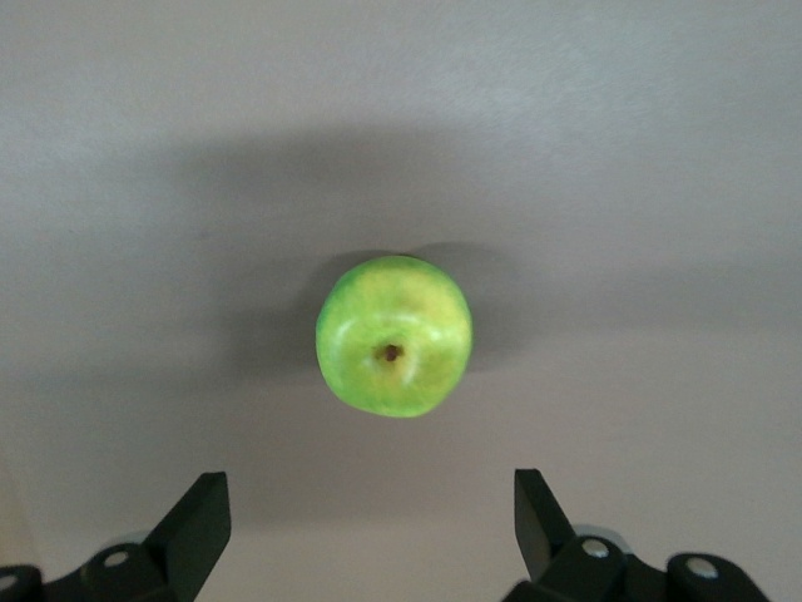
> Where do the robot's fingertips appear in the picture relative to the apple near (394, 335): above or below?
below
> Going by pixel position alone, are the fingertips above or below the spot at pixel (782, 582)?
above
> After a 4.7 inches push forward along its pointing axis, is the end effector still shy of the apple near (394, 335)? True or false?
false
